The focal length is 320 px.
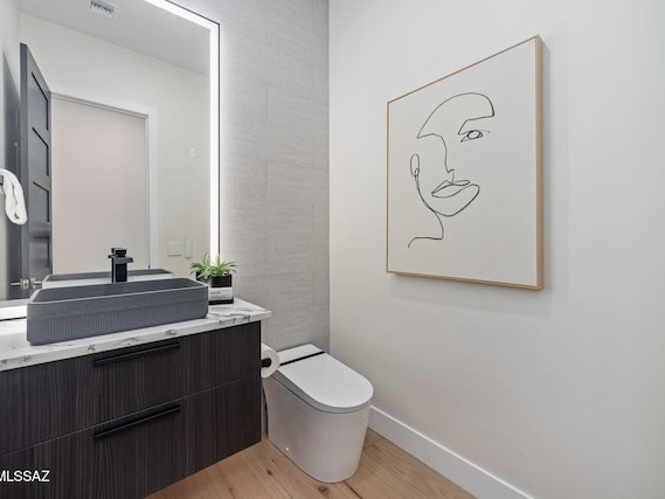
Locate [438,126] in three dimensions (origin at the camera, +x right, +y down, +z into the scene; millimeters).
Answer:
(477, -556, 1465)

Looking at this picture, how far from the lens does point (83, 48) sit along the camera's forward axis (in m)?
1.27

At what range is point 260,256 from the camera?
1.77m

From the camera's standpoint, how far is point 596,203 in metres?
1.08

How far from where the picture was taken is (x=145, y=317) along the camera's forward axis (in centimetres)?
100

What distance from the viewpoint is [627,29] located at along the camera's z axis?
3.34 feet

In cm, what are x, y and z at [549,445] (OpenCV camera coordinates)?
(80, 72, 121)

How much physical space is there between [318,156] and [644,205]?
5.03 ft

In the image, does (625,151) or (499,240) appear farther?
(499,240)

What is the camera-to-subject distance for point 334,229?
82.0 inches

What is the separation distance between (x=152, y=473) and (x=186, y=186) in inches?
46.0

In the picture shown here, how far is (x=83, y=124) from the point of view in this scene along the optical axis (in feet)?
4.15

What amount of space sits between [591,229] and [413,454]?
1.32 meters

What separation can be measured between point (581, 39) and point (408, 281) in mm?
1123

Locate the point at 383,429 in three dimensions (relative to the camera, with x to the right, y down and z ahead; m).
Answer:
(0.28, 1.01, 1.80)

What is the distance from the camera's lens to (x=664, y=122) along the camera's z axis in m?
0.96

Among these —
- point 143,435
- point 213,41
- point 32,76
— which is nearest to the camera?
point 143,435

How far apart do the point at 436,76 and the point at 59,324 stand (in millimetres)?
1724

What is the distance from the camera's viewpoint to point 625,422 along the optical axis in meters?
1.05

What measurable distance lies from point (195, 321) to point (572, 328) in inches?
51.2

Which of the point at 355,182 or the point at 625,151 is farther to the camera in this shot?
the point at 355,182

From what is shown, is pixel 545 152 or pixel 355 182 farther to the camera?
pixel 355 182

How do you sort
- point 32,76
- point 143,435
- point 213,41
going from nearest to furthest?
1. point 143,435
2. point 32,76
3. point 213,41
